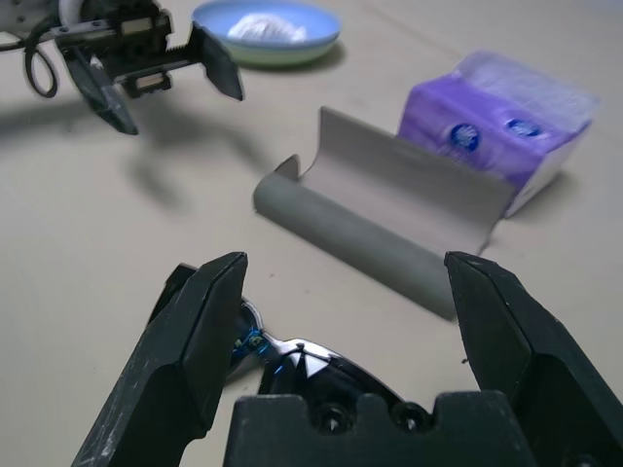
Input: Is the point at [532, 382] nearer to the camera than the point at [564, 243], or the other way round?
Output: point at [532, 382]
Input: What depth does the camera see the point at [157, 216] at? Answer in millimeters. No need to be exact. Leave out the unit.
Output: 272
Input: Depth estimate for the point at [202, 314], please. Answer in millimeters. No need to be exact. Leave out the unit.
Output: 90
Input: Estimate how far from the lens the point at [372, 291] is. Answer in millimeters. No need to be exact. Leave out the unit.
Output: 247
Input: What depth does the camera see the point at [16, 346] at? Answer in millimeters. No need to be exact. Leave out the unit.
Output: 195
Input: What is the depth value of the point at [395, 100]? Answer in millimeters. No need to be exact. Leave out the unit.
Output: 448
